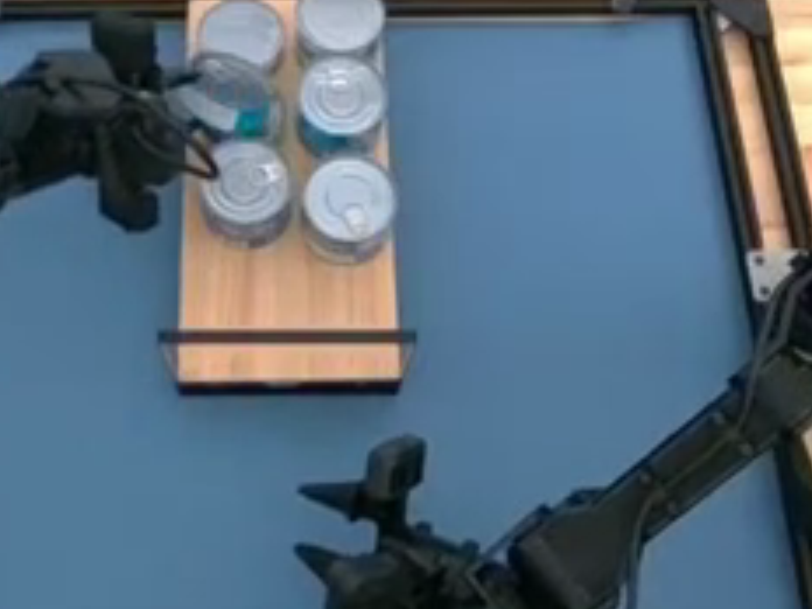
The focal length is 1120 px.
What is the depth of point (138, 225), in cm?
96.6
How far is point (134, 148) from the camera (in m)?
0.892
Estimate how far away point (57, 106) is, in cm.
79.9
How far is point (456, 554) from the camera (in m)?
0.799
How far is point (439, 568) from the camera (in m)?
0.786
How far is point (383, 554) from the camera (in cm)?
79.5
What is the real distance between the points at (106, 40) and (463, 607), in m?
0.507
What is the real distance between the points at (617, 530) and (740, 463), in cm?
9.0
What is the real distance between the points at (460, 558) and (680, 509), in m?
0.177
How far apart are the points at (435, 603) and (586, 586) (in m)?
0.121
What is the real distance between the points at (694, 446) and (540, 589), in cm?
14.3
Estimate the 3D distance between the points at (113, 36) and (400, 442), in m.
0.391
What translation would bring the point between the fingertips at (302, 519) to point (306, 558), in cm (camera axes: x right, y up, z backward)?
0.3, -2.8, 1.0
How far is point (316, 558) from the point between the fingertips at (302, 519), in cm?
3.1
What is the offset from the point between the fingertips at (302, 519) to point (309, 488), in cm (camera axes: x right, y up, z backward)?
0.5, 3.0, 1.7
